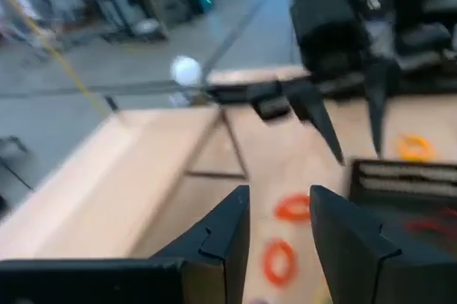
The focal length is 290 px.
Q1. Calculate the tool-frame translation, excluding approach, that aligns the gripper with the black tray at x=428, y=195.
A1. Right by 0.228 metres / down by 0.144 metres.

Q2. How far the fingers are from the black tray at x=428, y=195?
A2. 0.366 metres.

